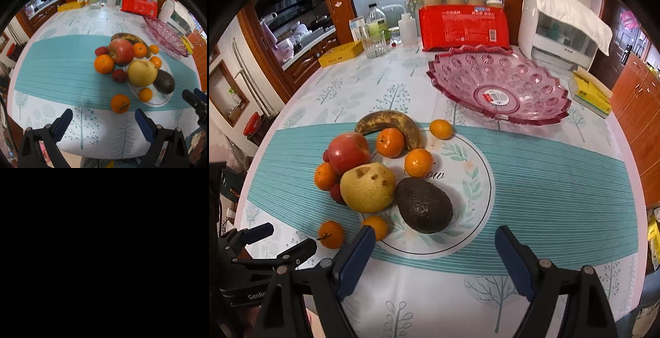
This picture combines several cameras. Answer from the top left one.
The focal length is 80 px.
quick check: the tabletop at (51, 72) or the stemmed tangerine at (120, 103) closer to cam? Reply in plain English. The stemmed tangerine is in front.
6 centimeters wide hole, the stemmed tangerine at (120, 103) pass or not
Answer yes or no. Yes
